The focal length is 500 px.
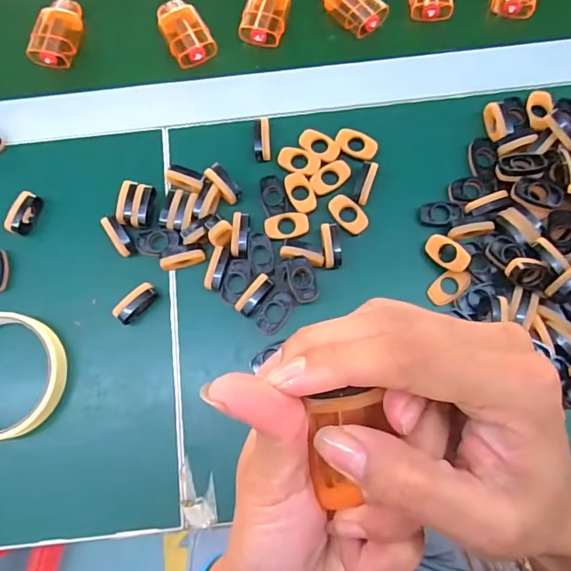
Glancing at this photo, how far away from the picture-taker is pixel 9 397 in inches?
14.11

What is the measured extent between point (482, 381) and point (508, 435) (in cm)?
1.9

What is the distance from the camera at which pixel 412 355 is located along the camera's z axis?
5.96 inches

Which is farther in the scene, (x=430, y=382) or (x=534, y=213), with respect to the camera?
(x=534, y=213)

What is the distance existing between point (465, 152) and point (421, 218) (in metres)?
0.065

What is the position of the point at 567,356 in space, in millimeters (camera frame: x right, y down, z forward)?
(191, 48, 336)

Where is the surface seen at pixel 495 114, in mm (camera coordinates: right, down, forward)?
(161, -131, 376)

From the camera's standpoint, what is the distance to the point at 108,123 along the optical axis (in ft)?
1.334

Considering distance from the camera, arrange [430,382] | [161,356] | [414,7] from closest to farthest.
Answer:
[430,382]
[161,356]
[414,7]

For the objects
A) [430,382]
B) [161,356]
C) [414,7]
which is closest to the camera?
[430,382]

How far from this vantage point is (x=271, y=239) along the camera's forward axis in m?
0.365

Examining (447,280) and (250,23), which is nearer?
(447,280)

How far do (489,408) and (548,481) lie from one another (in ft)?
0.095

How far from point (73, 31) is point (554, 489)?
18.58 inches

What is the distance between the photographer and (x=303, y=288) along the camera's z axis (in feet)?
1.167

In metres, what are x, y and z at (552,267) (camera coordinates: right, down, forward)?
(0.182, -0.013, 0.337)

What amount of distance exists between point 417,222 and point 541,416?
0.236 m

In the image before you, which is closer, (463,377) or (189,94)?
(463,377)

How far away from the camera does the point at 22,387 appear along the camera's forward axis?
1.180 feet

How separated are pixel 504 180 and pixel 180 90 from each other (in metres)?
0.268

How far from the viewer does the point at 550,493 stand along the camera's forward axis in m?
0.155

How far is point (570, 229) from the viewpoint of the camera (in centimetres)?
34.5

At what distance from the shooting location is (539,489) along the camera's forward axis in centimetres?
15.3
